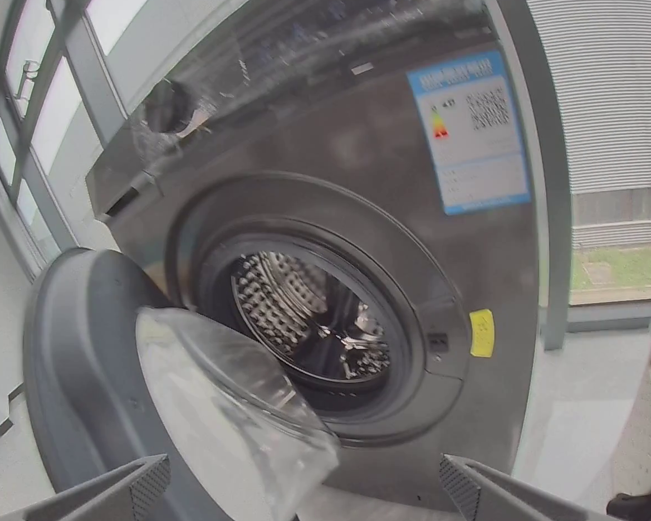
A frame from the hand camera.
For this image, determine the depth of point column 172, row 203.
341 millimeters
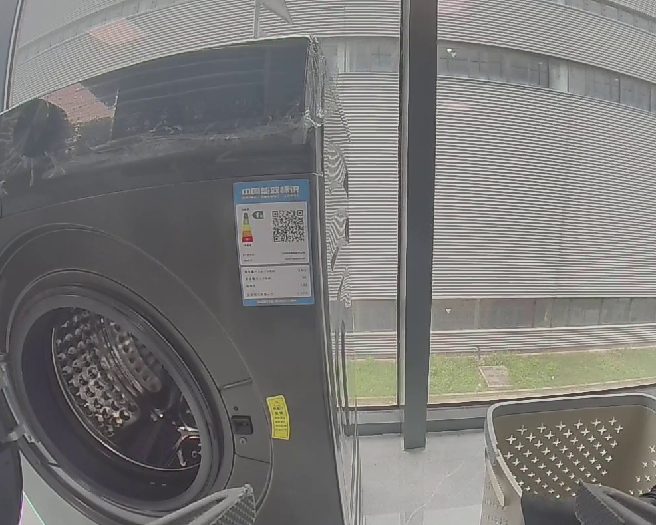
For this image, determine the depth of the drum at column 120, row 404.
466 millimeters
